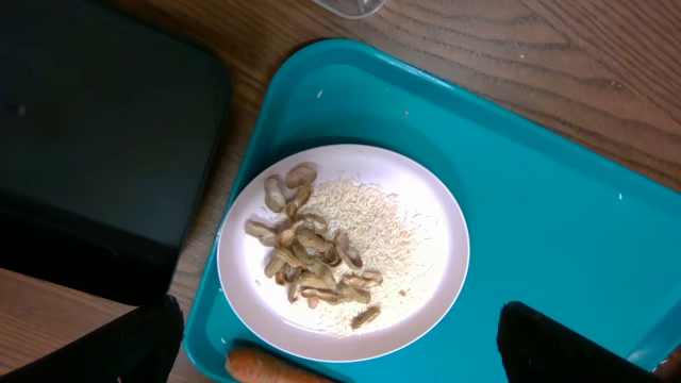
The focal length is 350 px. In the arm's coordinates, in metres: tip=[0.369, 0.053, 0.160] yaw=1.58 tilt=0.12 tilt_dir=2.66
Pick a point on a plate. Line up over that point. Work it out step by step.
Plate: pixel (375, 165)
Spot straight below the gripper: (328, 162)
Gap right in the image ≈ 0.033 m
Gap up in the image ≈ -0.002 m
Image right, in the arm's axes = (cos(yaw), sin(yaw)) = (cos(1.58), sin(1.58)) = (-0.009, 1.000)
Image up, in the arm's axes = (-sin(yaw), cos(yaw)) = (-1.000, -0.009)
Move = gap right × image right + gap up × image up = 0.033 × (-0.009, 1.000) + (-0.002) × (-1.000, -0.009) = (0.002, 0.033) m
Goal = tip + move = (0.369, 0.053) + (0.002, 0.033) = (0.371, 0.086) m
Length of the move = √(0.002² + 0.033²) = 0.033 m
Lined up before moving (within 0.02 m)? 0.033 ≥ 0.02, so no
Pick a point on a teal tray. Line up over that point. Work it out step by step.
Teal tray: pixel (572, 219)
Spot straight below the gripper: (328, 162)
Gap right in the image ≈ 0.196 m
Gap up in the image ≈ -0.049 m
Image right, in the arm's axes = (cos(yaw), sin(yaw)) = (cos(1.58), sin(1.58)) = (-0.009, 1.000)
Image up, in the arm's axes = (-sin(yaw), cos(yaw)) = (-1.000, -0.009)
Move = gap right × image right + gap up × image up = 0.196 × (-0.009, 1.000) + (-0.049) × (-1.000, -0.009) = (0.047, 0.196) m
Goal = tip + move = (0.369, 0.053) + (0.047, 0.196) = (0.416, 0.249) m
Length of the move = √(0.047² + 0.196²) = 0.202 m
Lined up before moving (within 0.02 m)? 0.202 ≥ 0.02, so no
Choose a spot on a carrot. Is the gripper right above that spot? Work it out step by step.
Carrot: pixel (253, 366)
Spot straight below the gripper: (328, 162)
Gap right in the image ≈ -0.065 m
Gap up in the image ≈ -0.177 m
Image right, in the arm's axes = (cos(yaw), sin(yaw)) = (cos(1.58), sin(1.58)) = (-0.009, 1.000)
Image up, in the arm's axes = (-sin(yaw), cos(yaw)) = (-1.000, -0.009)
Move = gap right × image right + gap up × image up = -0.065 × (-0.009, 1.000) + (-0.177) × (-1.000, -0.009) = (0.178, -0.063) m
Goal = tip + move = (0.369, 0.053) + (0.178, -0.063) = (0.547, -0.010) m
Length of the move = √(0.178² + (-0.063)²) = 0.189 m
Lined up (within 0.02 m)? 0.189 ≥ 0.02, so no
